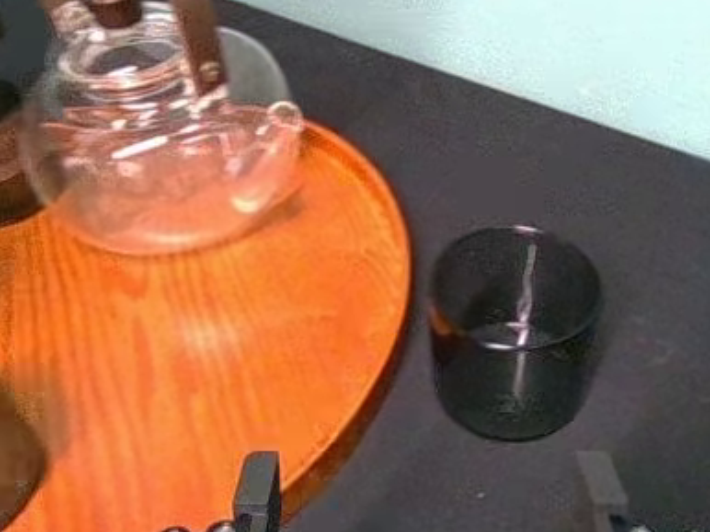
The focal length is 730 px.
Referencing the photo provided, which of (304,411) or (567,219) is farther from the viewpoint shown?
(567,219)

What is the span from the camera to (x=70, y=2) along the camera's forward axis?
0.388 metres

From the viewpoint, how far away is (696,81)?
0.389 m

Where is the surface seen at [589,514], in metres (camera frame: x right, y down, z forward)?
(0.053, 0.056, 0.162)

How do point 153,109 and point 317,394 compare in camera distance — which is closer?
point 317,394

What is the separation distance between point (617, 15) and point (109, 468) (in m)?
0.349

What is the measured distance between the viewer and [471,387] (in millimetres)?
269

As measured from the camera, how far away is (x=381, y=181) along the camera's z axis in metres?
0.390

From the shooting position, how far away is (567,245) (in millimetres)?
282

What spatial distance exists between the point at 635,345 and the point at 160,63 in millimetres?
253

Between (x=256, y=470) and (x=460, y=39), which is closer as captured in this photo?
(x=256, y=470)

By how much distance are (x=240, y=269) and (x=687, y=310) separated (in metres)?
0.216

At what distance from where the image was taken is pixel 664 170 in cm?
39.9

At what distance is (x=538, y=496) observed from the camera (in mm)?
267

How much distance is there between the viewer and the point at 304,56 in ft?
1.798

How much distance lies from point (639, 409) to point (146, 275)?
24.5 centimetres

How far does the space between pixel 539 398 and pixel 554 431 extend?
1.19 inches

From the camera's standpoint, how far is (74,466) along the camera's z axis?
29.7 cm

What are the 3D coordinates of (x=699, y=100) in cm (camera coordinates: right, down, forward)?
(19.4, -9.3, 39.4)

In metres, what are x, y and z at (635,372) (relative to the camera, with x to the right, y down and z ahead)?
(0.119, 0.046, 0.301)

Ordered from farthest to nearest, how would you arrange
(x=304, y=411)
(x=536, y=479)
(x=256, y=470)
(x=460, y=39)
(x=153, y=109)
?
(x=460, y=39)
(x=153, y=109)
(x=304, y=411)
(x=536, y=479)
(x=256, y=470)

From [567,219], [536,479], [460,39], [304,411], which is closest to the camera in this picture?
[536,479]

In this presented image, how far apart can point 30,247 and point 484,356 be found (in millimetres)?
273
